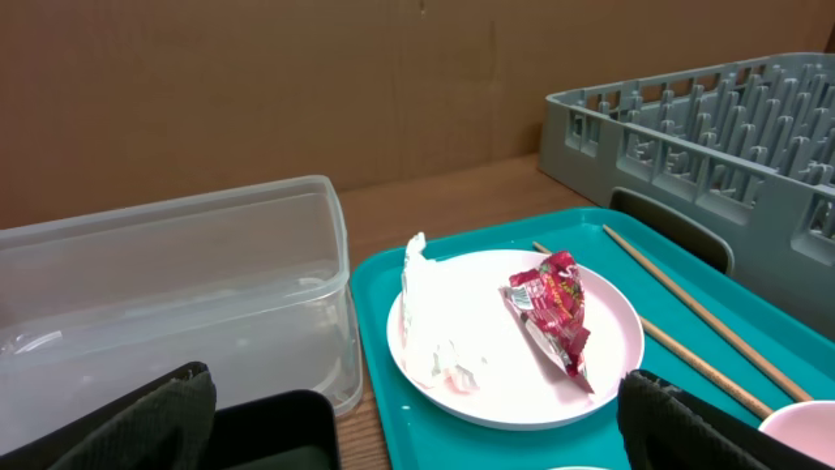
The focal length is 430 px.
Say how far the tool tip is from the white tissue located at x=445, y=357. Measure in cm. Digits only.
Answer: 21.9
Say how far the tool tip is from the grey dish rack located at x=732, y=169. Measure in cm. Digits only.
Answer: 38.3
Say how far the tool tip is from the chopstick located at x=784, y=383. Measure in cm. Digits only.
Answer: 30.2
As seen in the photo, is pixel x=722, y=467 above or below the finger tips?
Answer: below
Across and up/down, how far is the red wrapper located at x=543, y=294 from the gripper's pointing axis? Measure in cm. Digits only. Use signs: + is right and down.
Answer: (9.9, 11.8)
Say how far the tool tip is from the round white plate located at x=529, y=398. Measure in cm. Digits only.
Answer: 21.2
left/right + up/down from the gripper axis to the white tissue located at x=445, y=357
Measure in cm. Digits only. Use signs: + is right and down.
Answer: (2.0, 14.1)
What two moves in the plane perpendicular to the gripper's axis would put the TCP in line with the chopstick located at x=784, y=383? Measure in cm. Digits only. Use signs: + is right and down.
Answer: (23.7, 13.3)
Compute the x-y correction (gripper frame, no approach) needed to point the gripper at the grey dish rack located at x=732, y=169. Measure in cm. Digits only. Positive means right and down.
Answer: (26.5, 3.3)
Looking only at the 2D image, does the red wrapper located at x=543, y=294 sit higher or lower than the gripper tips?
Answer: higher
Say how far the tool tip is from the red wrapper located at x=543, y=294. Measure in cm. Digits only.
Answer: 26.2
